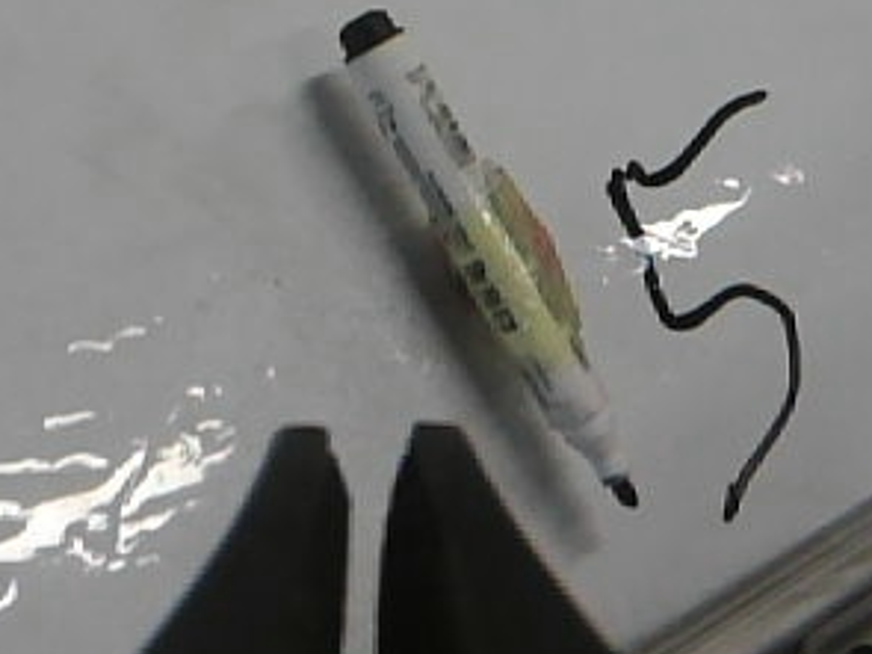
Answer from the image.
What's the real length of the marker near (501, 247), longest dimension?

124 millimetres.

